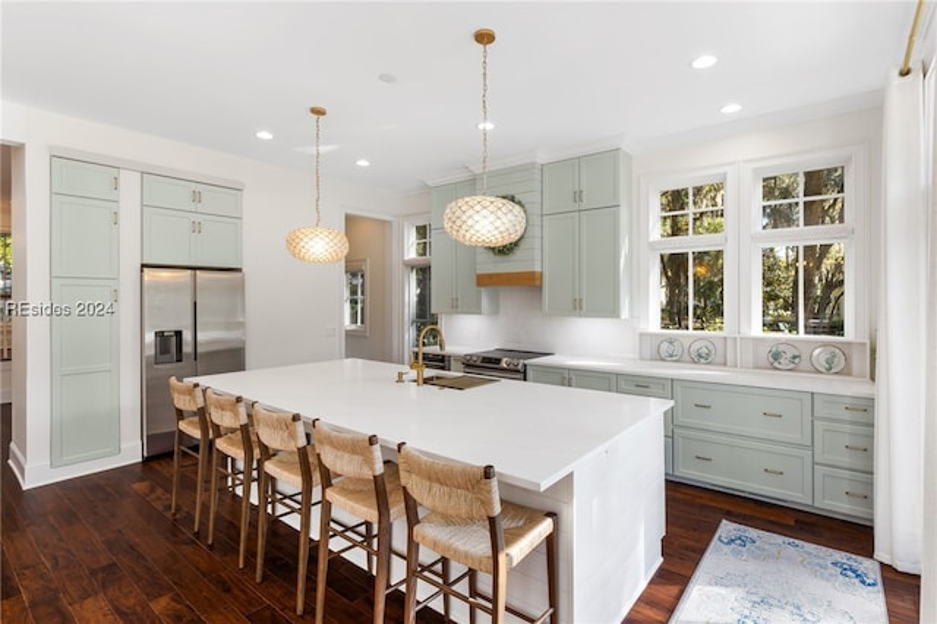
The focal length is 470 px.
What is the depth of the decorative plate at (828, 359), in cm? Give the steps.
Edge pixels: (810, 359), (846, 359)
Real span: about 27.3 cm
Span in the image = 846 - 810 = 36 px
Depth = focal length * real span / span in the image = 470 * 27.3 / 36 = 356.4 cm
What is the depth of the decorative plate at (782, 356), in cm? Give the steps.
Edge pixels: (766, 356), (801, 356)
Real span: about 27.3 cm
Span in the image = 801 - 766 = 35 px
Depth = focal length * real span / span in the image = 470 * 27.3 / 35 = 366.6 cm
